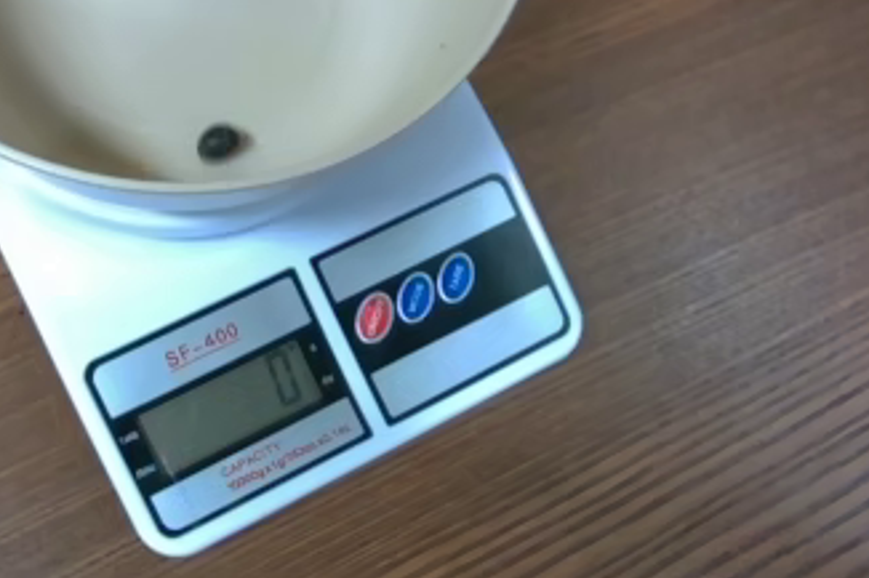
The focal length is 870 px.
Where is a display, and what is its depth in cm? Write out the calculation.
Pixel: (262, 392)
Endpoints: (151, 448), (311, 369)
Size in the image = sqrt((311 - 151)**2 + (448 - 369)**2) = 178 px
True size ~ 5.2 cm
Depth = focal length * true size / size in the image = 870 * 5.2 / 178 = 25.4 cm
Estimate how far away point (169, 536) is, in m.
0.25
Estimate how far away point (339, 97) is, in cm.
24.6
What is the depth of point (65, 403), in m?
0.26
